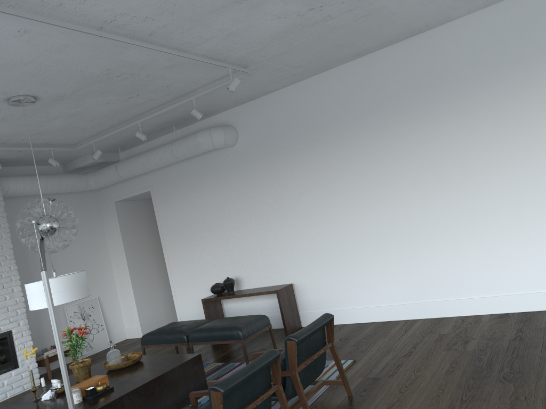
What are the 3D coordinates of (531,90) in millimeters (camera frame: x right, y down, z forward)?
(2626, -1157, 4807)

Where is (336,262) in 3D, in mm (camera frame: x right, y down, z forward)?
(829, 753, 6153)

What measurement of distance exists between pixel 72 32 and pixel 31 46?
0.36 metres

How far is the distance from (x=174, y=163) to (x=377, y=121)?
3.38 meters

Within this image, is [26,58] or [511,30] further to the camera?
[511,30]

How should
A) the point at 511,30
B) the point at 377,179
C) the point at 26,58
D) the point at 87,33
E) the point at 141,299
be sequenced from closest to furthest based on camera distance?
the point at 87,33
the point at 26,58
the point at 511,30
the point at 377,179
the point at 141,299

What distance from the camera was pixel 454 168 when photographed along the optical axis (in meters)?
5.28

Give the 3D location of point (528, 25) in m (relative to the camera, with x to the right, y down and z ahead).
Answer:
(2.57, -1.81, 4.77)

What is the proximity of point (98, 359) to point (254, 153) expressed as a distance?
4.02 m

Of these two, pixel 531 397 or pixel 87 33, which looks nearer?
pixel 531 397

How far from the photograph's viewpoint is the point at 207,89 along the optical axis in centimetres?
565

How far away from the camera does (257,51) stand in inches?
188

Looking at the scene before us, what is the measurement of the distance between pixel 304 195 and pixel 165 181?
2560 millimetres

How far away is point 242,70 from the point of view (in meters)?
5.01

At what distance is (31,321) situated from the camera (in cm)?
717

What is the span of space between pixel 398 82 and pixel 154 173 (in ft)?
13.7

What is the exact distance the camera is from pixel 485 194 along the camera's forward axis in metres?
5.13

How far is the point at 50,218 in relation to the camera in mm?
4430

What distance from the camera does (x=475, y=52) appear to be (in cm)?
505

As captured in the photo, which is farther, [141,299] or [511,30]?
[141,299]

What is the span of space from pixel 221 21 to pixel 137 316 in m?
5.96

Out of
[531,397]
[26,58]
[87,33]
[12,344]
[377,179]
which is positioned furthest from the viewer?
[12,344]

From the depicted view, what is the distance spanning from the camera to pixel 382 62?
18.4 feet
